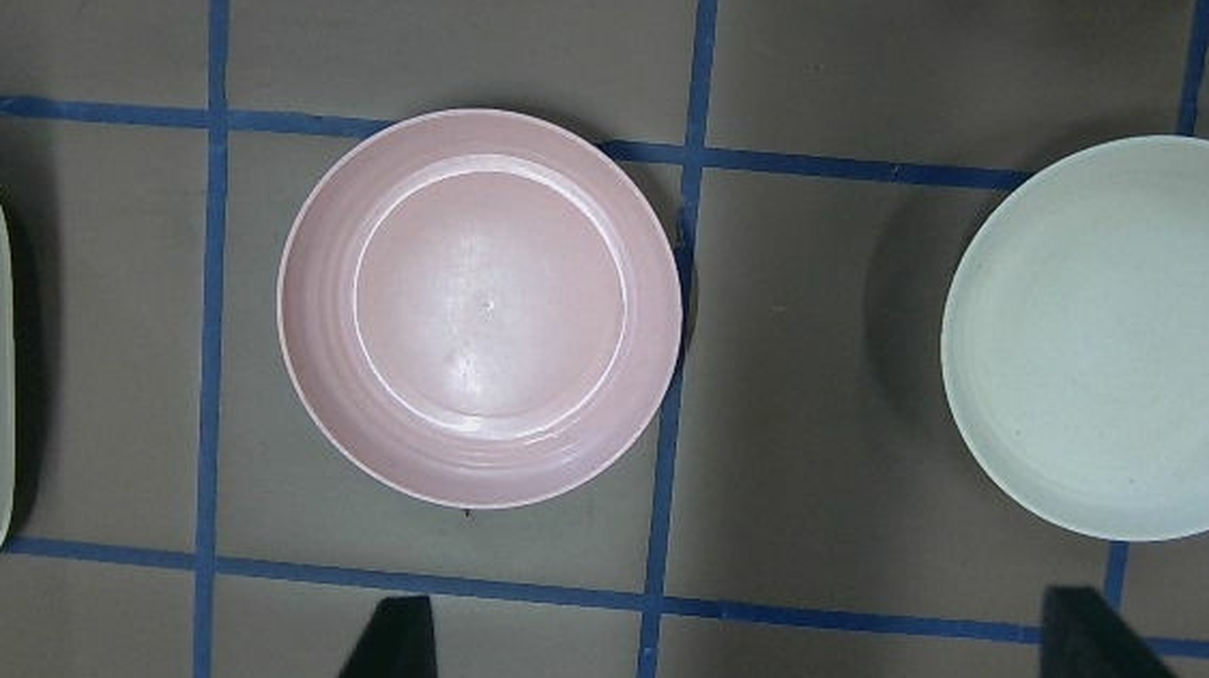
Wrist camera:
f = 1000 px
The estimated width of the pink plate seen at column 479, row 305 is 204 millimetres.
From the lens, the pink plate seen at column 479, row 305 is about 516 millimetres away.
